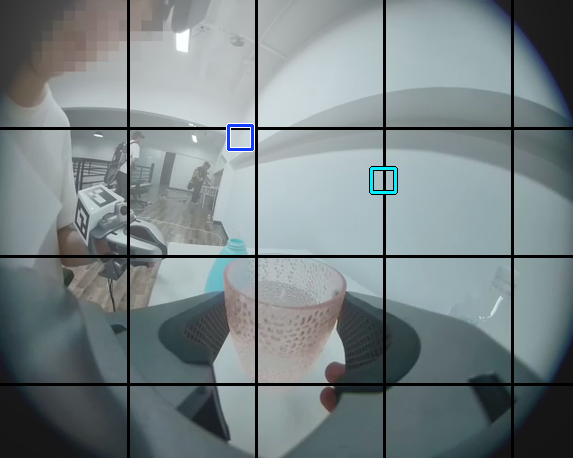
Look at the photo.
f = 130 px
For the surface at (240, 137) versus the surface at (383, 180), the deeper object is the surface at (240, 137).
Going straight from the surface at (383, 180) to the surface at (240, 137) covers 2631 millimeters.
